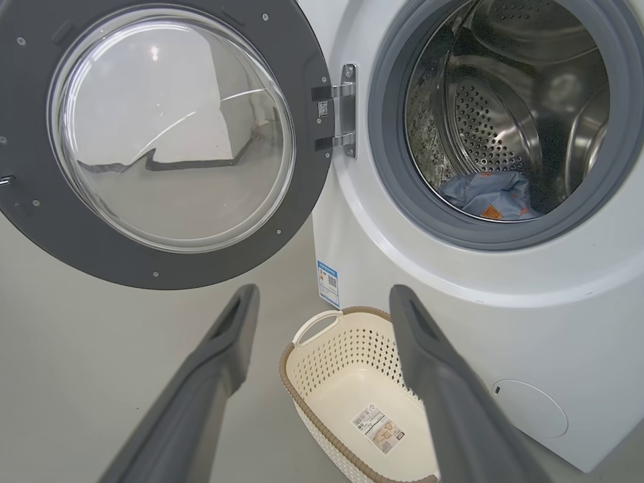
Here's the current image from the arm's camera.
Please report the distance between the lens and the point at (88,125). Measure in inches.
Approx. 12.8 inches.
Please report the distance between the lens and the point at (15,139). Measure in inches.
Approx. 12.7 inches.
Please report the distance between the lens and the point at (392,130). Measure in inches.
Approx. 19.8 inches.
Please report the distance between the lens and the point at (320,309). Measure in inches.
Approx. 30.7 inches.
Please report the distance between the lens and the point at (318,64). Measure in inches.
Approx. 17.4 inches.
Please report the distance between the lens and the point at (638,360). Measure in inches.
Approx. 13.3 inches.
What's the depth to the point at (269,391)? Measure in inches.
Approx. 23.7 inches.
